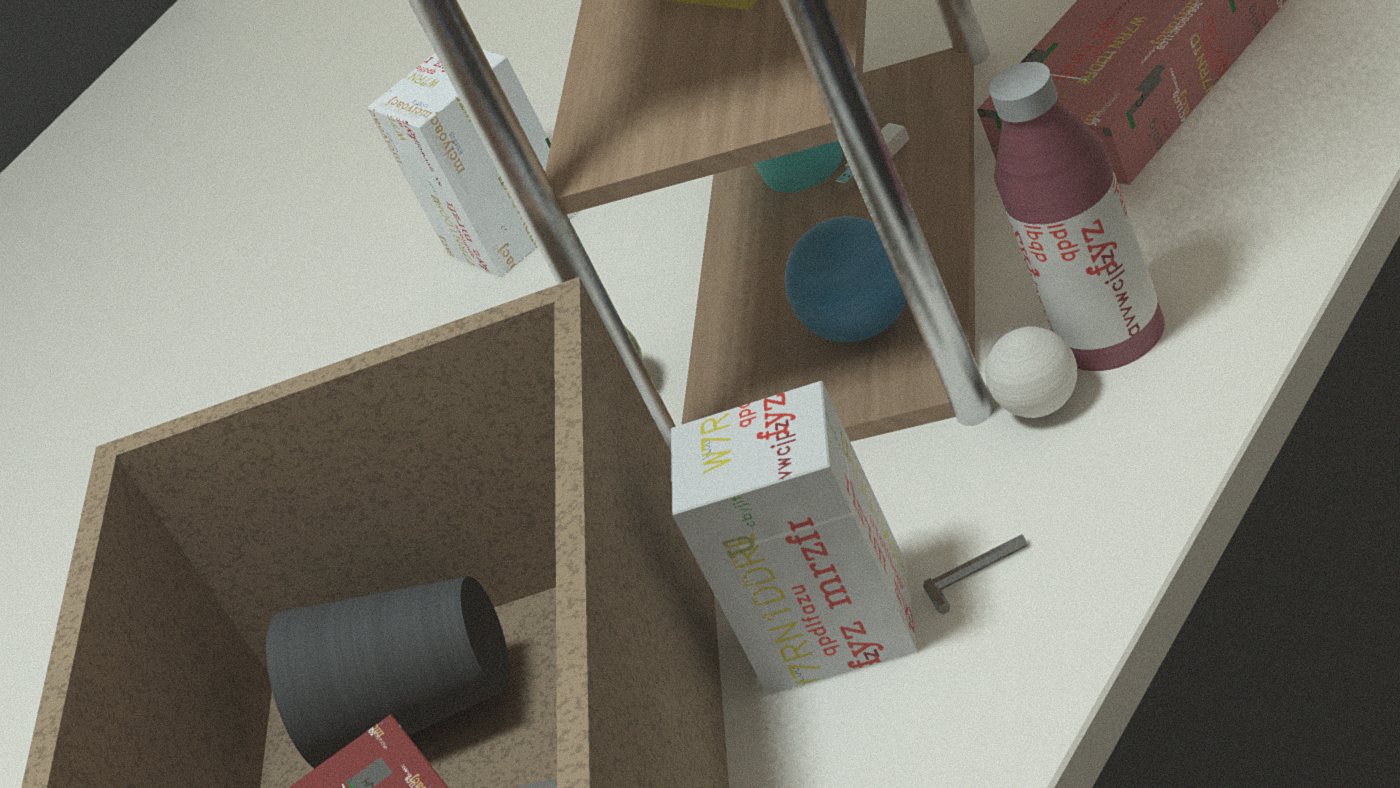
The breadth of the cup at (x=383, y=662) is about 0.07m.
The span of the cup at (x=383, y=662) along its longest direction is 0.12m.
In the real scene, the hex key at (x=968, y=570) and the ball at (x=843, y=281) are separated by 0.19m, point to point.
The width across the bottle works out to 0.05m.
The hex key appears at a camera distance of 1.21m.
